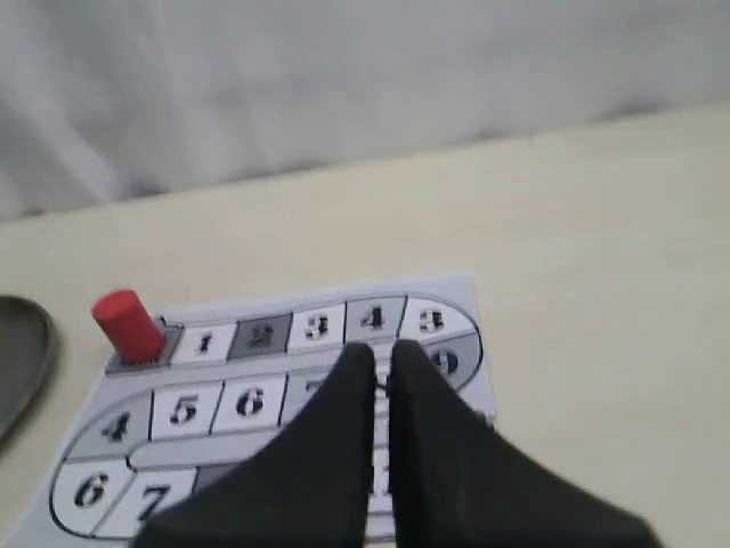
### Please determine whether point column 587, row 83 is closer to the camera than point column 668, row 446. Answer yes or no.
No.

### What distance separates point column 330, row 465 from the camera? Answer in centimetres.
6.9 centimeters.

### How far does point column 378, row 169 lie from the point of view of this shot? Answer in centimetres.
63.9 centimeters.

